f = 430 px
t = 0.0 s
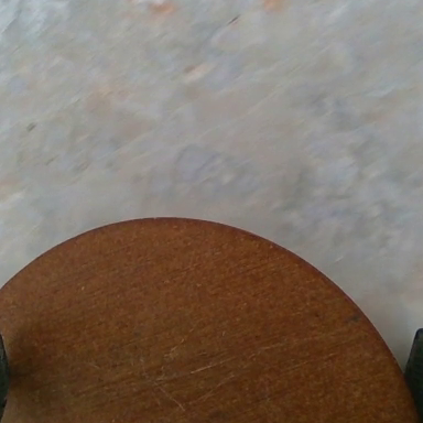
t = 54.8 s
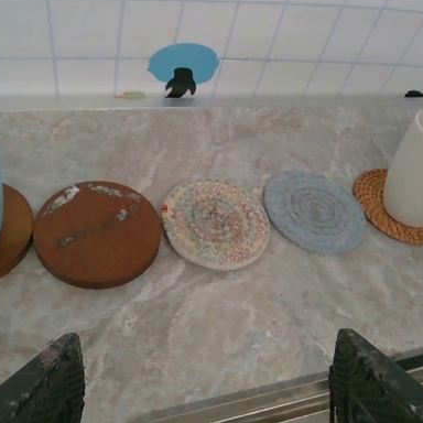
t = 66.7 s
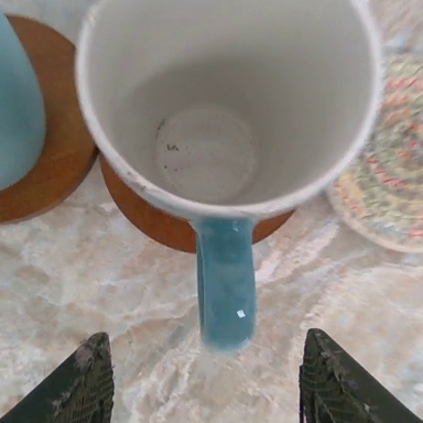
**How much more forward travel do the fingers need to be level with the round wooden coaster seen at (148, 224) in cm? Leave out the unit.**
11.5

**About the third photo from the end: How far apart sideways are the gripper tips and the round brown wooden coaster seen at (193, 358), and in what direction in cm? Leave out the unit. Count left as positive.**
0.3

